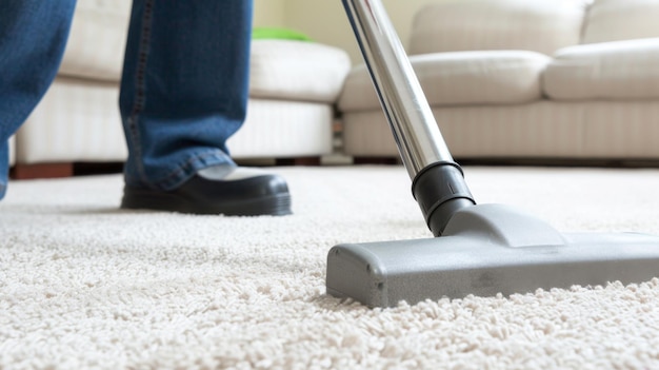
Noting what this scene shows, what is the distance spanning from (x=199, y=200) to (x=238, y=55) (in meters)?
0.20

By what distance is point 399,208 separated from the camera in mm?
1101

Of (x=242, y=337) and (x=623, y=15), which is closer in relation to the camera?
(x=242, y=337)

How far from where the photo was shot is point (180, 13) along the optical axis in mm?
992

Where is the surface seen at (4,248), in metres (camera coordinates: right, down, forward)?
(-0.29, 0.06, 0.66)

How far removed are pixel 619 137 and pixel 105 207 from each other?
1.82 metres

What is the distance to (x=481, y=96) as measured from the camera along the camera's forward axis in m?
2.60

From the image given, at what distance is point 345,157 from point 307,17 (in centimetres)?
106

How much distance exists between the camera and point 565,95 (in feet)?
8.03

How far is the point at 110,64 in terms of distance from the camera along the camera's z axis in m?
2.04

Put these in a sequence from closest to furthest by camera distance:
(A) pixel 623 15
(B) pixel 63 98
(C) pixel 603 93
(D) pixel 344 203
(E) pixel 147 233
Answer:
(E) pixel 147 233 < (D) pixel 344 203 < (B) pixel 63 98 < (C) pixel 603 93 < (A) pixel 623 15

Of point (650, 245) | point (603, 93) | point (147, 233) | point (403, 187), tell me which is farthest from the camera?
point (603, 93)

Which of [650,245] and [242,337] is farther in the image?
[650,245]

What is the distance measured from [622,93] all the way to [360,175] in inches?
35.7

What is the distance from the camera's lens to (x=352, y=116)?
3.00 m

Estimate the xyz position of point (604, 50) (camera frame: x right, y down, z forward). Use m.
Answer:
(0.89, -0.43, 2.39)

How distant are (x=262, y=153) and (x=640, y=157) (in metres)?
1.27

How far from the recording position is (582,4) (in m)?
3.24

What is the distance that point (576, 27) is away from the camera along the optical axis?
3131 mm

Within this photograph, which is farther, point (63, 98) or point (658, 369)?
point (63, 98)

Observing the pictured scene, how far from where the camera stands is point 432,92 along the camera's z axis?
8.75ft

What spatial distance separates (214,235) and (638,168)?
7.08ft

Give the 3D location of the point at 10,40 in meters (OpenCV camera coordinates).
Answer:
(-0.38, -0.17, 0.87)
